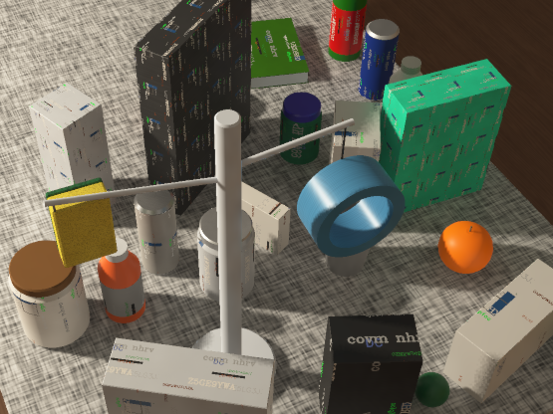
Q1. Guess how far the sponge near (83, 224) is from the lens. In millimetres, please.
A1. Approximately 840 millimeters

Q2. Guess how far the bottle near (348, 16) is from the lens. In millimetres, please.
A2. Approximately 1499 millimeters

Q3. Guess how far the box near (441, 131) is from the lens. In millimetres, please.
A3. Approximately 1229 millimeters

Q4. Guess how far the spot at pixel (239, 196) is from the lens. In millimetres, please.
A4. Approximately 892 millimeters

